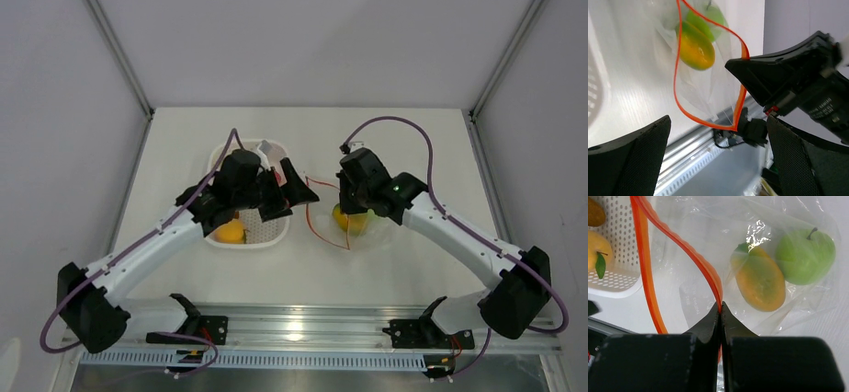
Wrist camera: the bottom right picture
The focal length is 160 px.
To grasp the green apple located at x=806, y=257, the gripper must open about 3.9 inches.
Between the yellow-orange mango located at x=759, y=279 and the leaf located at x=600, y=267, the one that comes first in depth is the yellow-orange mango.
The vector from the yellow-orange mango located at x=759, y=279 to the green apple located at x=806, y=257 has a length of 3.4 inches.
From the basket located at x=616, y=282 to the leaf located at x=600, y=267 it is 1.5 inches.
